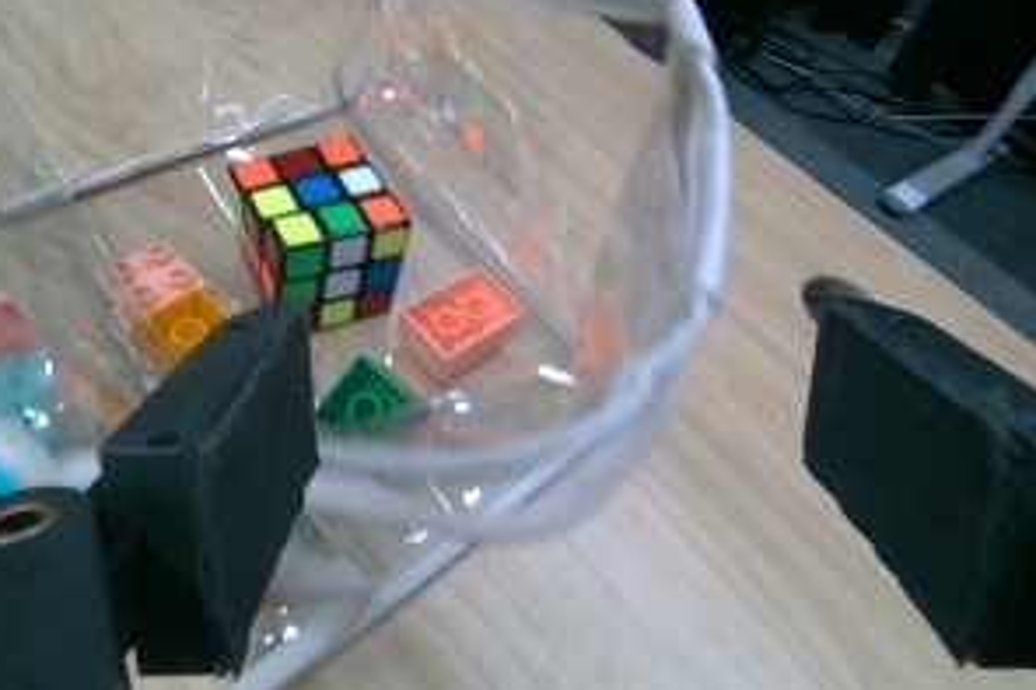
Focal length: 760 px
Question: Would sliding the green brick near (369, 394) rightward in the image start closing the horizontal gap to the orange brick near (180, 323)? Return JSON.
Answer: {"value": "no"}

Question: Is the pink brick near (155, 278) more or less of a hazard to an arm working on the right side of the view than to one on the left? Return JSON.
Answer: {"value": "less"}

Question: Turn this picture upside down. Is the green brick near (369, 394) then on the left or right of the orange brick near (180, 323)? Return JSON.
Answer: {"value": "left"}

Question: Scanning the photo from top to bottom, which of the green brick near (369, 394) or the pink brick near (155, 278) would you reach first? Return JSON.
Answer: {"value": "the pink brick"}

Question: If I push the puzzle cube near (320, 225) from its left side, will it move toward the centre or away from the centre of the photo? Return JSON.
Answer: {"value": "toward the centre"}

